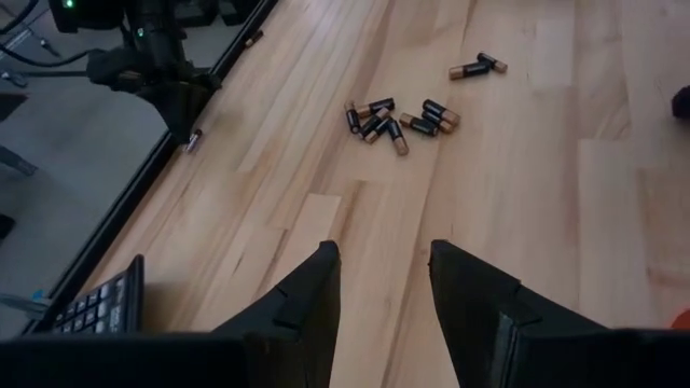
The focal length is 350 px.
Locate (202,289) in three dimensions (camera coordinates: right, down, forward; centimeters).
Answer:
(-15.8, 10.0, 37.8)

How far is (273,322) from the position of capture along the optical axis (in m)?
0.060

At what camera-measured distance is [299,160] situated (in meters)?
0.446

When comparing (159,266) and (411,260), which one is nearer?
(411,260)

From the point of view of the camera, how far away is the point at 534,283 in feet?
0.958

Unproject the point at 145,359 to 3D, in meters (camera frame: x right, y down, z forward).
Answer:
(-0.021, 0.017, 0.036)

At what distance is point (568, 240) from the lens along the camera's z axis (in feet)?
0.994

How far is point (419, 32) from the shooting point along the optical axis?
52.2cm

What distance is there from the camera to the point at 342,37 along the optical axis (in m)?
0.573

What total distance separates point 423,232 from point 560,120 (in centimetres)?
19.6

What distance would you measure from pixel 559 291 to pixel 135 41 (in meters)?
0.538

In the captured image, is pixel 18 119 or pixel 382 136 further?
pixel 18 119

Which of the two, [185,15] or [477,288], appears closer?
[477,288]

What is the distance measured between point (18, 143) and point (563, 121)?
3303mm

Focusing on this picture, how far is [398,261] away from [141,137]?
2201mm

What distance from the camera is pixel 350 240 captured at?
14.27 inches

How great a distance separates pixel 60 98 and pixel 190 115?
119.39 inches

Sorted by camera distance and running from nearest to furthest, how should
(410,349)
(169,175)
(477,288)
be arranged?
(477,288), (410,349), (169,175)

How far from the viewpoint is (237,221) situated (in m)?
0.418

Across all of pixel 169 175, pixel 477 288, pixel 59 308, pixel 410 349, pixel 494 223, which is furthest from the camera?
pixel 169 175

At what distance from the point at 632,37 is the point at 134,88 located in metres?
0.601

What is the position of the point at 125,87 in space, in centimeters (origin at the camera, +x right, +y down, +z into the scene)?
(-26.6, -13.1, 41.4)

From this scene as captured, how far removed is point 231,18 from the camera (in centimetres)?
251.6
